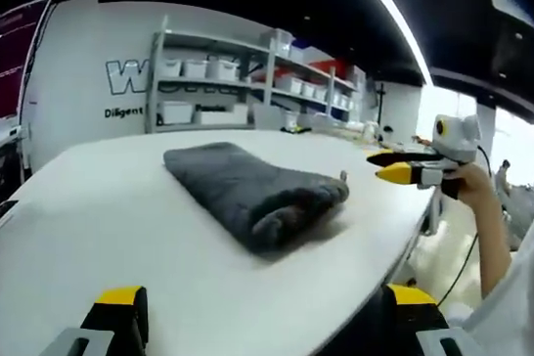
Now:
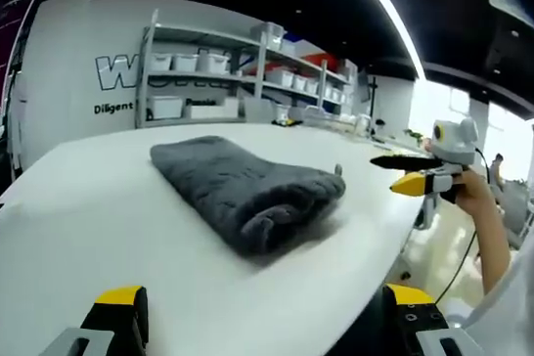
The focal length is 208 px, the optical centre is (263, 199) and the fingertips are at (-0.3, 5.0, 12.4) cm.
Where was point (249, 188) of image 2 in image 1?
[259, 191]
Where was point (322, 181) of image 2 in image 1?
[328, 186]
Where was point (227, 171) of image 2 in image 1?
[238, 176]
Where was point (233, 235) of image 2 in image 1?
[243, 234]
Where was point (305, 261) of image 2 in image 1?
[310, 260]
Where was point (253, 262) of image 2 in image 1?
[260, 261]
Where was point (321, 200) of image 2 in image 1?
[326, 203]
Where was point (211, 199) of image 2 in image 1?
[224, 201]
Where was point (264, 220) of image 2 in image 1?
[273, 220]
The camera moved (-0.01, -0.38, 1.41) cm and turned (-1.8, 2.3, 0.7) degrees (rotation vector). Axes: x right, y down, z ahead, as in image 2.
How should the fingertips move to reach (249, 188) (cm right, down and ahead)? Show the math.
In image 1: (259, 191)
Lens distortion: small
Corrected for the turn = (259, 191) rotated by (1.8, -2.3, -0.7) degrees = (250, 185)
Parallax in y = 185 - 188 = -3 px, too small to triangulate
Depth by eye ≈ 19.7 cm
Right of the camera = (x - centre x) · depth / focal length = (249 - 263) · 19.7 / 208 = -1.3 cm
Down from the camera = (y - centre y) · depth / focal length = (188 - 199) · 19.7 / 208 = -1.0 cm
From the fingertips = (right, down, depth) - fingertips = (-1.3, -1.0, 19.7) - (-0.3, 5.0, 12.4) = (-1.0, -6.0, 7.3) cm
Is that point where the fingertips would close? no
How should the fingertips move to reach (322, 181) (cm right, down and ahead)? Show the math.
In image 1: (328, 186)
Lens distortion: small
Corrected for the turn = (328, 186) rotated by (1.8, -2.3, -0.7) degrees = (319, 179)
Parallax in x = 319 - 322 = -3 px, too small to triangulate
Depth by eye ≈ 19.8 cm
Right of the camera ≈ 5.8 cm
Down from the camera ≈ -1.7 cm
From the fingertips = (right, down, depth) - fingertips = (5.8, -1.7, 19.8) - (-0.3, 5.0, 12.4) = (6.1, -6.7, 7.4) cm
Is that point where the fingertips would close? no
